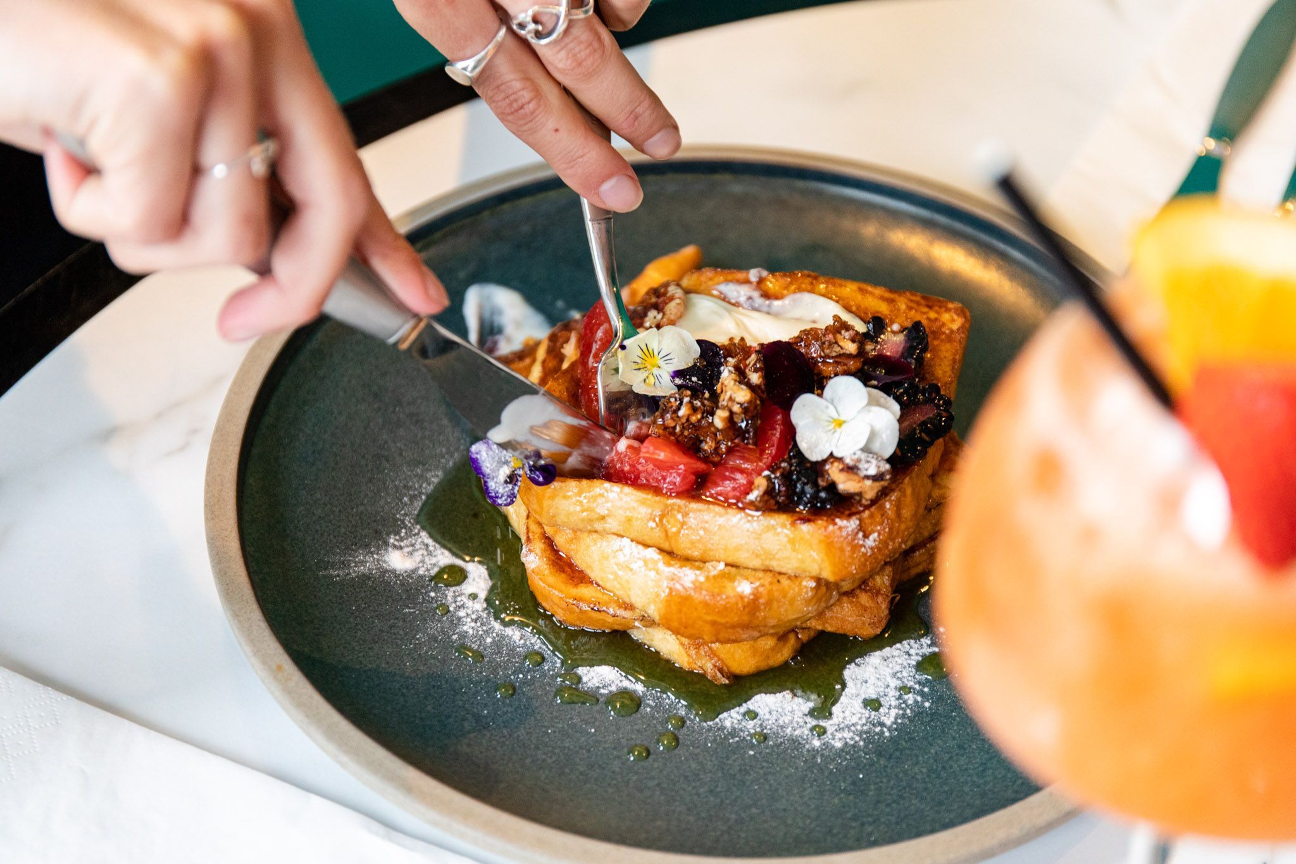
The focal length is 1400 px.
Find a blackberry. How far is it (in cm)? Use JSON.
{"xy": [919, 417], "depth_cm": 43.0}
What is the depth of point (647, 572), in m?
0.422
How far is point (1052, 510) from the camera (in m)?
0.239
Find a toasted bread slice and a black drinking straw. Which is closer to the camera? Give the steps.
Toasted bread slice: pixel (771, 533), depth: about 41.4 cm
Black drinking straw: pixel (1080, 283), depth: about 23.5 cm
Compare the depths: 23.5 < 41.4
Answer: black drinking straw
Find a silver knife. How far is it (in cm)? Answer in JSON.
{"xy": [456, 367], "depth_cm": 39.5}
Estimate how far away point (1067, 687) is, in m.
0.245
